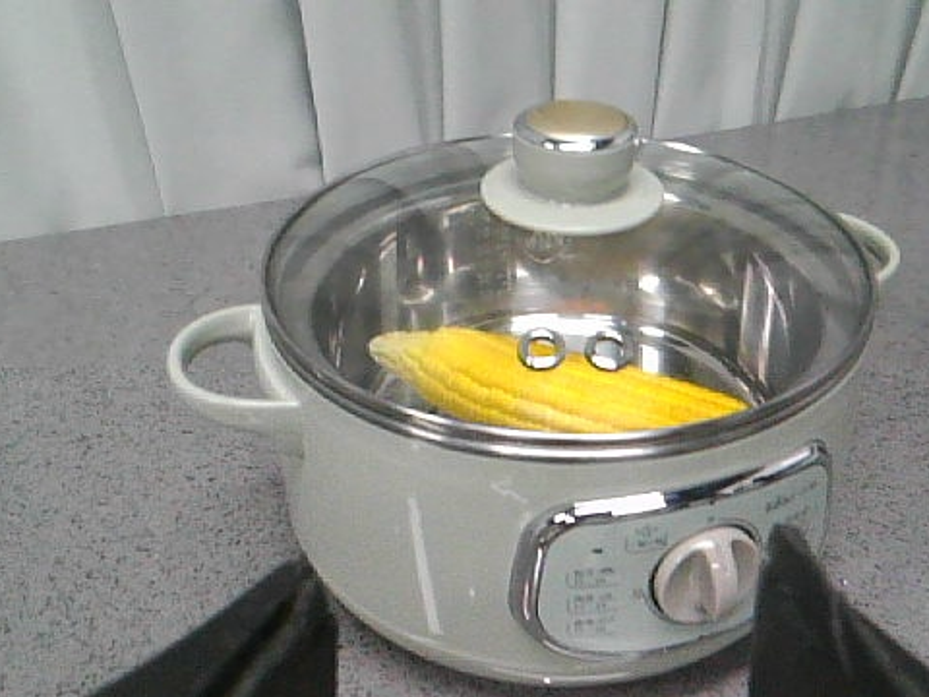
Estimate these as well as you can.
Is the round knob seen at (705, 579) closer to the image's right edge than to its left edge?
Yes.

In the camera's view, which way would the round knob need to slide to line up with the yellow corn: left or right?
Left.

